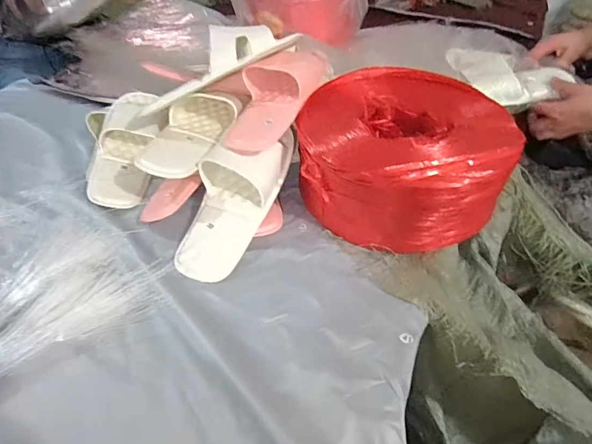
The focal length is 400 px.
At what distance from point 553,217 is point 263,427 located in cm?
56.4

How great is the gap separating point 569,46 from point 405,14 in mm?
423

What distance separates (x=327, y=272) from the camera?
1.661 ft

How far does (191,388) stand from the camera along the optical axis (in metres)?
0.403

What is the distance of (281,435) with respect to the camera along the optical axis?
374 millimetres

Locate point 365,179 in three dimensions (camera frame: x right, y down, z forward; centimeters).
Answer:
(8.2, -5.0, 47.0)

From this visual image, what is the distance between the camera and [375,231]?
530mm

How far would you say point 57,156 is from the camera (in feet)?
2.254

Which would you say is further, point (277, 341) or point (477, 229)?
point (477, 229)

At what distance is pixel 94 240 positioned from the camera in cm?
53.0

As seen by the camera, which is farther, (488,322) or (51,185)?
(51,185)

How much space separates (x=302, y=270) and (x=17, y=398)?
1.065 feet

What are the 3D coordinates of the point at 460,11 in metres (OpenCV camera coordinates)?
(0.464, -0.594, 1.121)

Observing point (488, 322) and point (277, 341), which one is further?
point (488, 322)

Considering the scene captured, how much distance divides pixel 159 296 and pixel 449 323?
13.50 inches

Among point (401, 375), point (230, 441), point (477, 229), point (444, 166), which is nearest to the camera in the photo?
point (230, 441)

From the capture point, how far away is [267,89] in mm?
592

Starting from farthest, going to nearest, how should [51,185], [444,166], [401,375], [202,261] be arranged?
[51,185]
[202,261]
[444,166]
[401,375]

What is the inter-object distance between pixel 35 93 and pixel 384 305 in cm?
80.5

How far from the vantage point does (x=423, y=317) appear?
0.462 metres

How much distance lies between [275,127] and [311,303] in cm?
23.6

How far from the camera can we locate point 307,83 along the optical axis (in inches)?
22.07

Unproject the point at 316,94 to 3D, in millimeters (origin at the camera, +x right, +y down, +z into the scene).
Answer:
(30, -180, 563)
